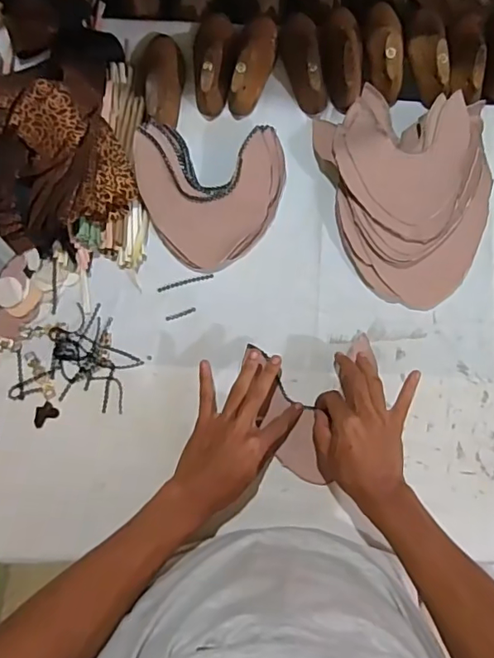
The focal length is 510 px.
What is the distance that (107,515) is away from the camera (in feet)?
2.000

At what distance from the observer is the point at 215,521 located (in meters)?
0.585

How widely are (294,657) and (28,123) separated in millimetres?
592

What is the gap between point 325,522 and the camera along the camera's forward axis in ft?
1.927

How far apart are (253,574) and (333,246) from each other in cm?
38.5

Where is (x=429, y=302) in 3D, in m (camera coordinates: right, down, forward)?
(0.227, -0.034, 0.619)

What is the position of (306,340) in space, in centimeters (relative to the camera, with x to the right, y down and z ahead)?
(7.5, 1.4, 63.2)

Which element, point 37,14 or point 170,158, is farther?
point 37,14

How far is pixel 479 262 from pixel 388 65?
0.889 feet

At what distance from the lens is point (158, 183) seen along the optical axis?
0.619 metres

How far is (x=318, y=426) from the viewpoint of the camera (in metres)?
0.584

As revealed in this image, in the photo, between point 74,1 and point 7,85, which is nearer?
point 7,85

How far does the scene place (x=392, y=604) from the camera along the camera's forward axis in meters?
0.453

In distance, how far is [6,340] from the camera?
641mm

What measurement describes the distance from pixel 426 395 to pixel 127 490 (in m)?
0.373

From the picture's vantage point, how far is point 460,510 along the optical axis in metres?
0.594

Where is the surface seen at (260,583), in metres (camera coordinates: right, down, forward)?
(0.012, 0.199, 0.409)

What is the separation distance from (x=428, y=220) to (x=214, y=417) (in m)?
0.337

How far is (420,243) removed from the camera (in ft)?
1.943

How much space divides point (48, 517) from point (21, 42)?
59.9cm
